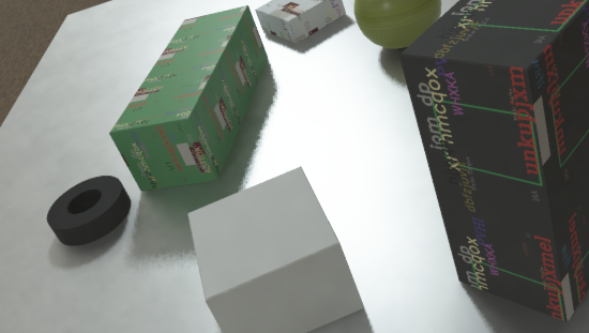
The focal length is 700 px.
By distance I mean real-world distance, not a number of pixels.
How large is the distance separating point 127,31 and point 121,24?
1.68 inches

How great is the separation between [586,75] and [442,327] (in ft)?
0.528

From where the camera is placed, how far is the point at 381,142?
565 mm

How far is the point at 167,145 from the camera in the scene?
0.581 m

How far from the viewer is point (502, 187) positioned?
34.8cm

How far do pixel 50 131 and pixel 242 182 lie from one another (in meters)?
0.311

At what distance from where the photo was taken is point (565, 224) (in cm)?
35.2

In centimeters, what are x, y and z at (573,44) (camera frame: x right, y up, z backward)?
(12.6, 5.5, -31.7)

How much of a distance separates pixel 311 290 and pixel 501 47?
0.182 m

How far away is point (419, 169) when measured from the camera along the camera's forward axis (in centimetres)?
52.3

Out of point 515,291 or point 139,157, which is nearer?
point 515,291

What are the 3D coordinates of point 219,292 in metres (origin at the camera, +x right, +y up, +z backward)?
(-0.043, -0.072, -0.400)

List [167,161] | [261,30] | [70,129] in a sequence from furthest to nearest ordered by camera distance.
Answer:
[261,30]
[70,129]
[167,161]

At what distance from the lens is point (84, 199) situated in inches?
24.27

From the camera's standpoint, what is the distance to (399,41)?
2.133 ft

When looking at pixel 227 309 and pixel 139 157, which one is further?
pixel 139 157

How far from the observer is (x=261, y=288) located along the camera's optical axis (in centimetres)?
40.4
